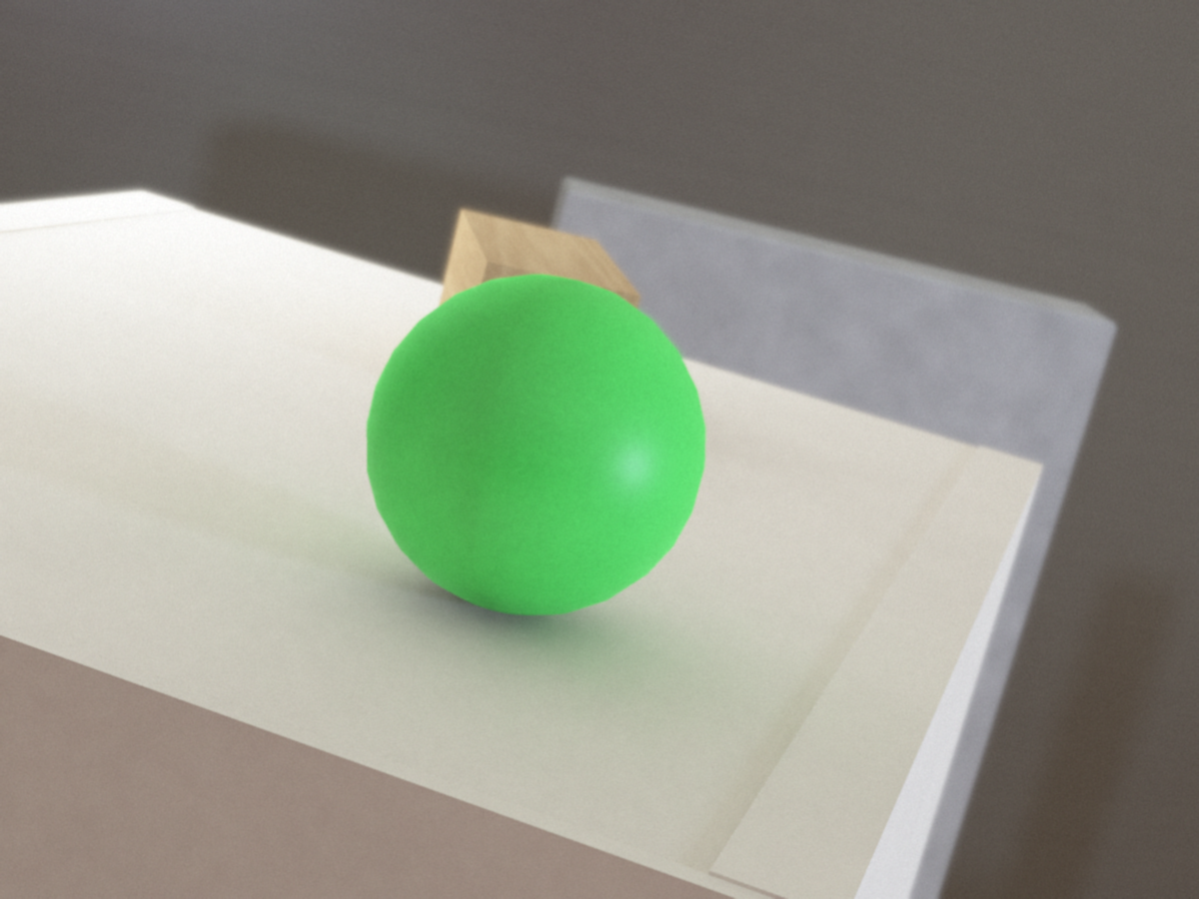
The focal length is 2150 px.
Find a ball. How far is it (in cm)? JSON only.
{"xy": [536, 445], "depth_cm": 28.2}
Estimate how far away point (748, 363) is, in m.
2.41
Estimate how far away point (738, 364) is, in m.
2.41
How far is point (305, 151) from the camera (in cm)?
310.9
